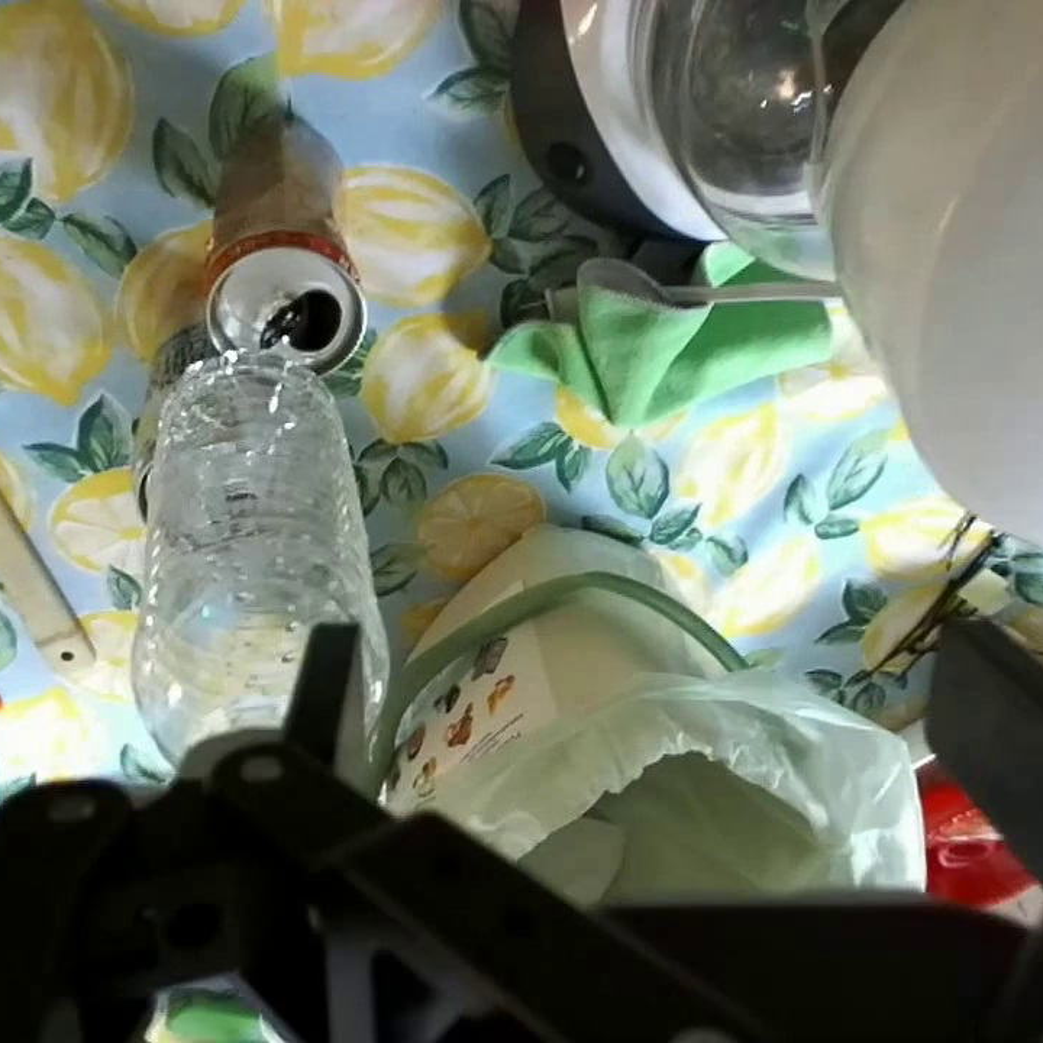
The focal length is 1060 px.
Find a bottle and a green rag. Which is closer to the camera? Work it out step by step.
Bottle: at (257, 555), depth ≈ 28.3 cm
Green rag: at (651, 357), depth ≈ 51.9 cm
Comparison: 28.3 < 51.9
Closer: bottle
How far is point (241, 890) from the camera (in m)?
0.114
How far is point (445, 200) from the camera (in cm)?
50.9
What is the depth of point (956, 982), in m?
0.086
